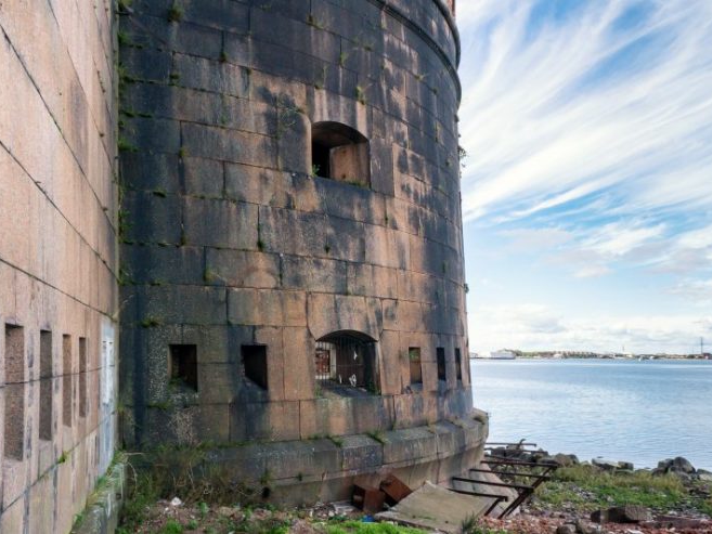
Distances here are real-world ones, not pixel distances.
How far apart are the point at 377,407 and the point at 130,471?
130 inches

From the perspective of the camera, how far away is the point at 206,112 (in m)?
8.37

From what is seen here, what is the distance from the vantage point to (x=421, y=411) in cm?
1029

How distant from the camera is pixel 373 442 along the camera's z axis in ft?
29.9

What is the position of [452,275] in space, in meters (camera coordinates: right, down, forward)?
(1.57, 0.14, 11.94)

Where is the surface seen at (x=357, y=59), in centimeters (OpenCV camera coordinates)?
(1, -282, 998)

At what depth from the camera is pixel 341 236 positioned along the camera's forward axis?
9353 mm

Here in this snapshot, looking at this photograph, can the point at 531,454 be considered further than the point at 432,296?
Yes

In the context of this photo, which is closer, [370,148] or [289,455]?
[289,455]

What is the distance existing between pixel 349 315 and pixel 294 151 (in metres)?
2.16

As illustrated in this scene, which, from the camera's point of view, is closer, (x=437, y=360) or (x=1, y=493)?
(x=1, y=493)

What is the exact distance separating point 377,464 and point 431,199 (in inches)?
167

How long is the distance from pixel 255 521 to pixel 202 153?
4.00 meters

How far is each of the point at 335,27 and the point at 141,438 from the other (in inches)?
225

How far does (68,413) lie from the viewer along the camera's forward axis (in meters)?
4.77

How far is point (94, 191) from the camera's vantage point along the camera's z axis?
6.01 metres

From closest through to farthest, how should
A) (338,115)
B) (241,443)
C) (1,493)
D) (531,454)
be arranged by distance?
1. (1,493)
2. (241,443)
3. (338,115)
4. (531,454)

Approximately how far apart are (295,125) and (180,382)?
3.38 metres

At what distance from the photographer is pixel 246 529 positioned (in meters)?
6.66

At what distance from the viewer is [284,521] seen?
22.6 feet

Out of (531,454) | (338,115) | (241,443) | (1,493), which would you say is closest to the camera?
(1,493)

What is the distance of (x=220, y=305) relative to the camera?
8181mm

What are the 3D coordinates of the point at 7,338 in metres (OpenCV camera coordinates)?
(-1.59, 0.33, 3.36)
